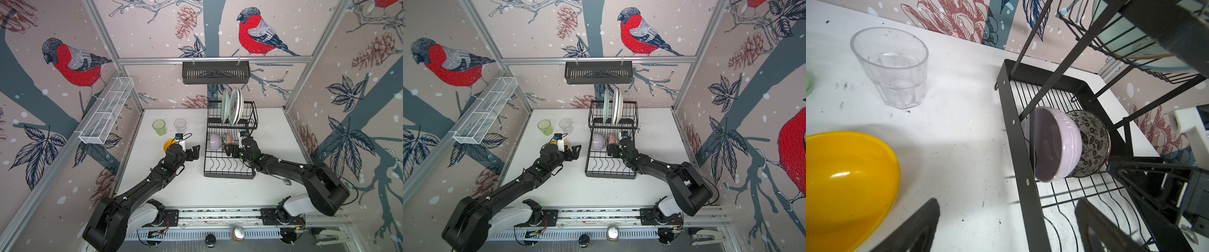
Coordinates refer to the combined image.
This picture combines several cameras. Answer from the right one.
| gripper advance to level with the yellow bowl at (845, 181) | 64 mm |
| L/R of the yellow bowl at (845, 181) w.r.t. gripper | left |
